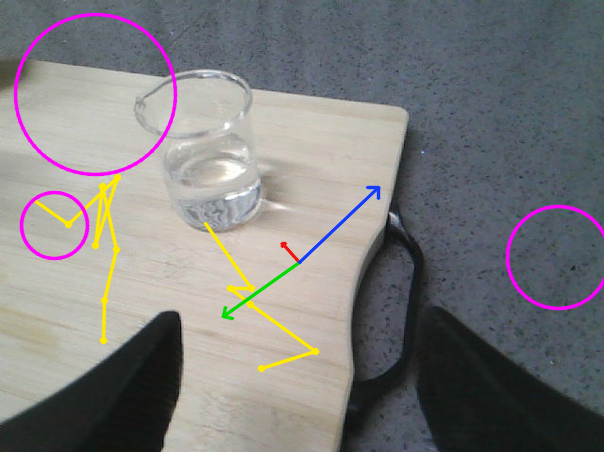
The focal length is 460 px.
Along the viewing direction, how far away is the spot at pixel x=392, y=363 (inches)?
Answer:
7.5 inches
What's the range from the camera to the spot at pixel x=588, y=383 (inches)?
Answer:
7.2 inches
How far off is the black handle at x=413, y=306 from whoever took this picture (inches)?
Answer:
7.8 inches
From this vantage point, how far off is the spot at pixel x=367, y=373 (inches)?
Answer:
7.4 inches
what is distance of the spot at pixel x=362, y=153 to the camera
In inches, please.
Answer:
10.1 inches
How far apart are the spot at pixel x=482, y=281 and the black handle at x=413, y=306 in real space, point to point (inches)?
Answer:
1.7 inches
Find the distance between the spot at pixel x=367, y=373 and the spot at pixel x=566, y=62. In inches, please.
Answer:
11.8 inches
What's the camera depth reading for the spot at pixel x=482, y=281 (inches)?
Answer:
8.6 inches
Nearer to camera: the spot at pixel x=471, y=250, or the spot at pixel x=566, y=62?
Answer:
the spot at pixel x=471, y=250
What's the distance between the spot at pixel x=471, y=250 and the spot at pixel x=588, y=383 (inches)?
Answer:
2.9 inches
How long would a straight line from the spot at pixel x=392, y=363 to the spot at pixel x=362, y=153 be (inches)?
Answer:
4.6 inches
